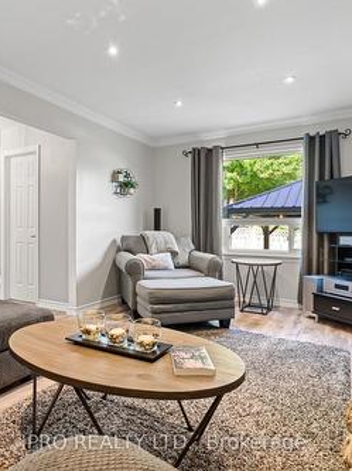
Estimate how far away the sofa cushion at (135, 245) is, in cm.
439.8
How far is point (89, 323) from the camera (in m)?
1.621
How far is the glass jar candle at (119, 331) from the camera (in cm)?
158.3
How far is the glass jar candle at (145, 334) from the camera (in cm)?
153.2
